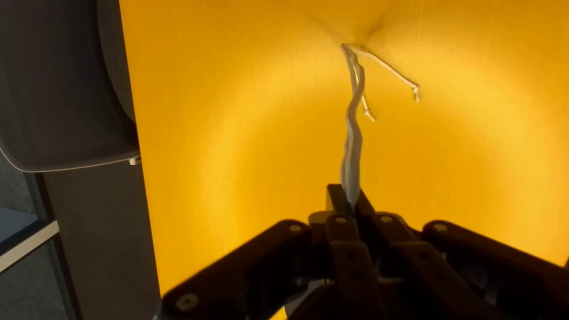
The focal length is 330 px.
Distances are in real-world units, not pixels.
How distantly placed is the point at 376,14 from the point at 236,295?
55.2 cm

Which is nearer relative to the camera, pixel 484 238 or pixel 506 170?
pixel 484 238

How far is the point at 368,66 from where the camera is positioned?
57.4cm

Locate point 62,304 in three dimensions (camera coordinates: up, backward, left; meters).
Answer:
(-1.299, -2.973, 2.040)

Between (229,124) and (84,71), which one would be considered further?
(84,71)

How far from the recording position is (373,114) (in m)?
0.606

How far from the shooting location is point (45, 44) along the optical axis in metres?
0.671

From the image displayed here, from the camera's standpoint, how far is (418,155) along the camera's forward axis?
617mm

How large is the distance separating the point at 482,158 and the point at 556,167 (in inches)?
4.61

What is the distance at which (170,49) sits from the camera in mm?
653

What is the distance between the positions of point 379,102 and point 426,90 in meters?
0.081

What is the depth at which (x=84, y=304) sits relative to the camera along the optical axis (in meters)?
3.047

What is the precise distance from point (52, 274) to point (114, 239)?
0.789m

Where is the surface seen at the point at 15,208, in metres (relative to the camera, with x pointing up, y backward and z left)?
(-0.389, -2.727, 2.257)

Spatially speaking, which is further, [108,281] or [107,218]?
[108,281]

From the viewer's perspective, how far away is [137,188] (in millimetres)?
2328

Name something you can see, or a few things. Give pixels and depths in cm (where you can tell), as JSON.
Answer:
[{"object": "table", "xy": [466, 169], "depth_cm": 60.6}, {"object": "rope", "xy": [354, 151]}, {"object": "chair", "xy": [58, 89], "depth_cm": 69.8}]

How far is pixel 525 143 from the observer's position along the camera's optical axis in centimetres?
56.3
